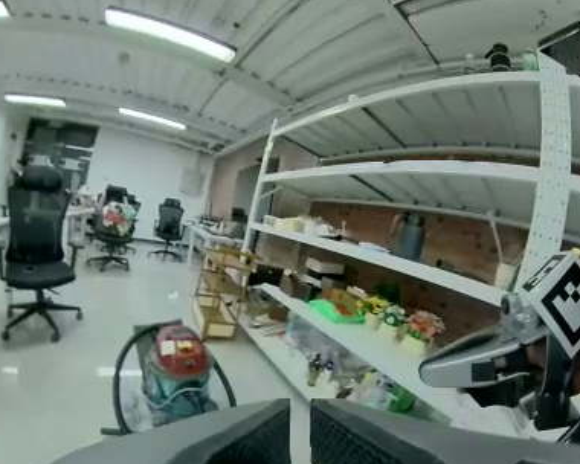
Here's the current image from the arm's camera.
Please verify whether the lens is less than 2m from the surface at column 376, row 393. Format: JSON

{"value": true}

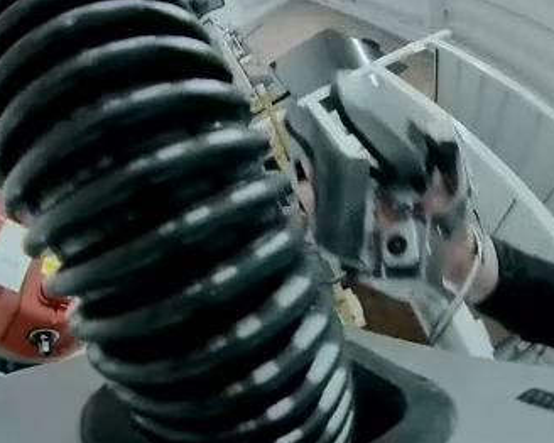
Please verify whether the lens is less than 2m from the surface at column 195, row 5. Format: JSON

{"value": false}

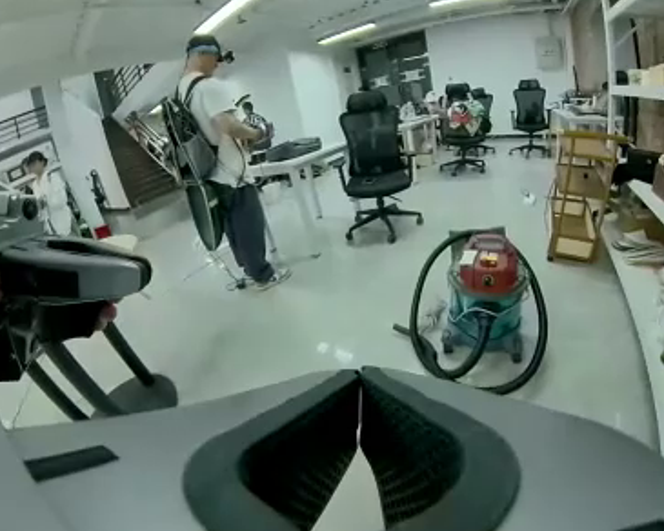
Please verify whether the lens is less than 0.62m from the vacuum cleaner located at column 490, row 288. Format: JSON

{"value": false}

